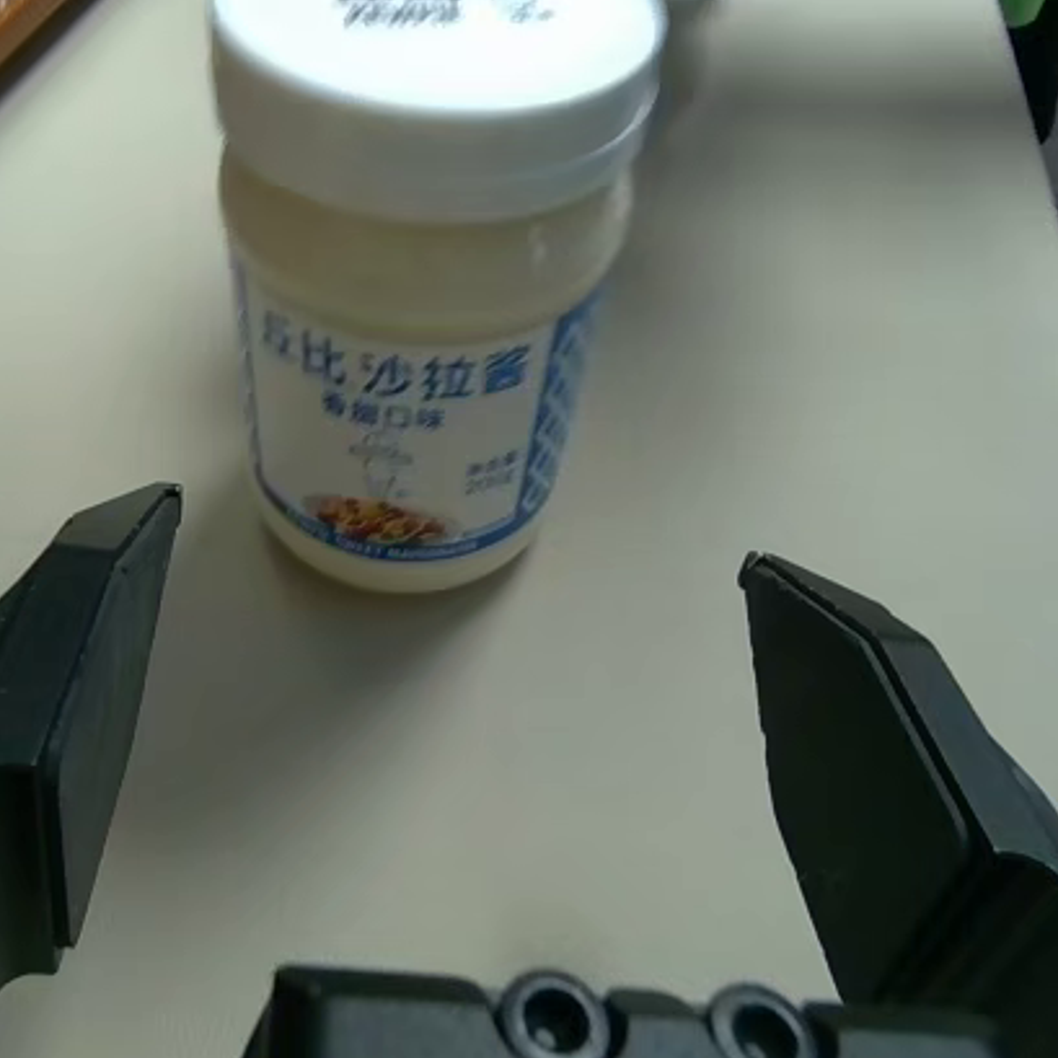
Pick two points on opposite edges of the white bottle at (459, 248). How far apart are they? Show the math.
Real span ~ 5.5 cm
Edges: (231, 248), (616, 248)
Span in the image = 616 - 231 = 385 px
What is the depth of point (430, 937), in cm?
14.9
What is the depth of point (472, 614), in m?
0.186
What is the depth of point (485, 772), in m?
0.167
